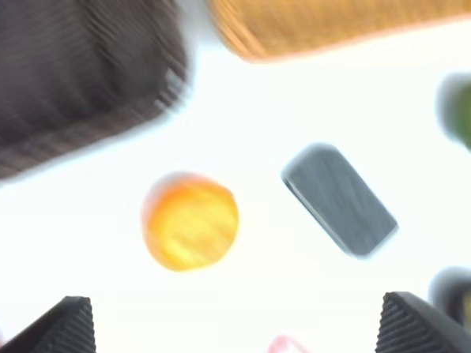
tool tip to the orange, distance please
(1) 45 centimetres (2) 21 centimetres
(2) 21 centimetres
